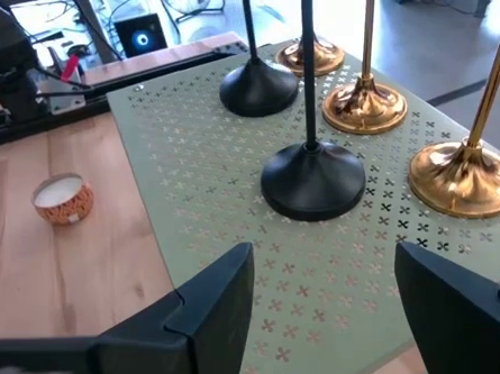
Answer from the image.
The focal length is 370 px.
(1) Depth of the black holder at <314, 172> from the viewer? Give it in centimeters. Number only.
Solution: 22.0
